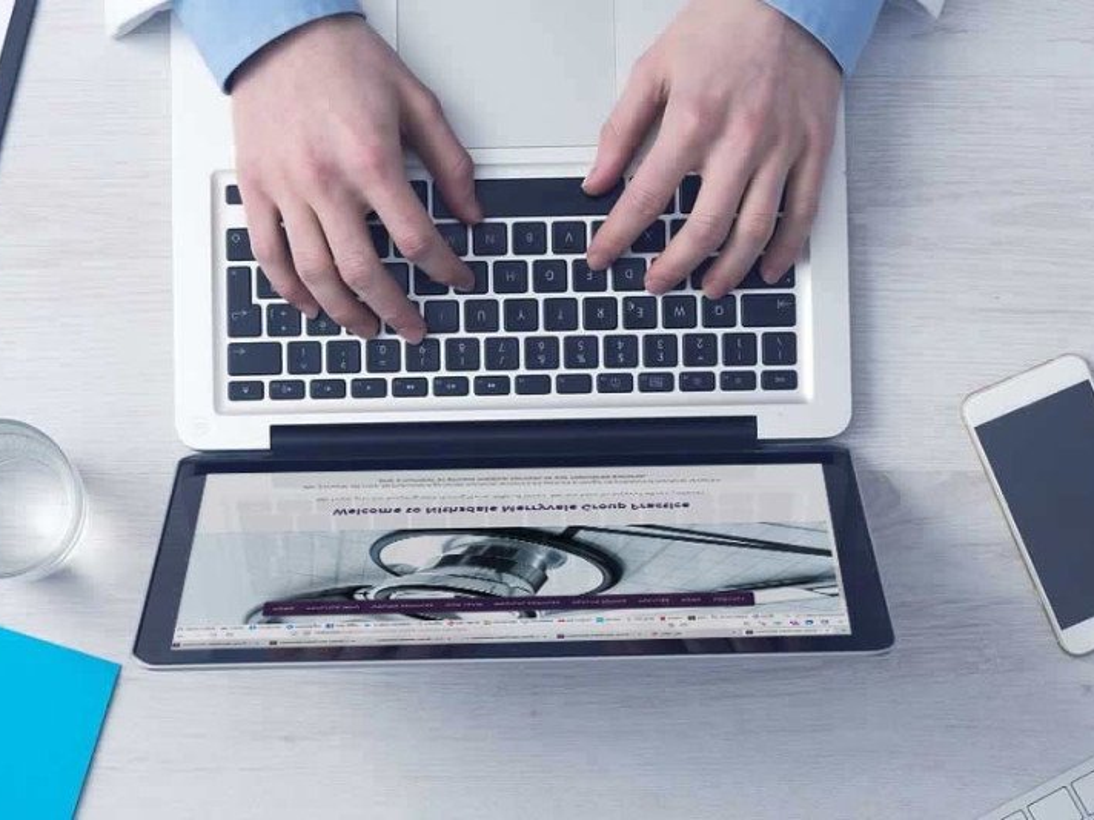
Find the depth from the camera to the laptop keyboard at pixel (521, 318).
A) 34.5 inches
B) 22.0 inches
A) 34.5 inches
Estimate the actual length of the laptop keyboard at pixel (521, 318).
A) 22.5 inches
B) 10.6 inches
B) 10.6 inches
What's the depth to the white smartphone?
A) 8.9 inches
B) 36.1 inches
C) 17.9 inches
B) 36.1 inches
